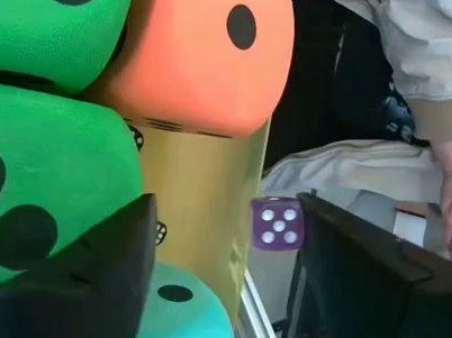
(1) Do I correct left or right to get aligned with the tiny purple die?
Solution: Should be right.
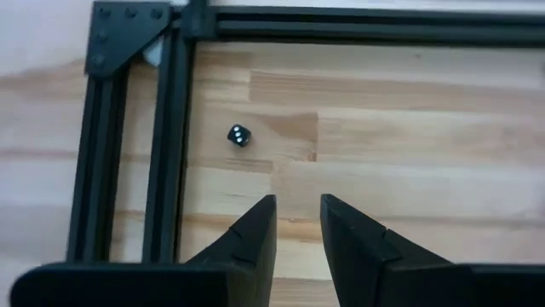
(2) Do I correct left or right to get aligned with the black frame rail at (x=129, y=24)?
Solution: Should be left.
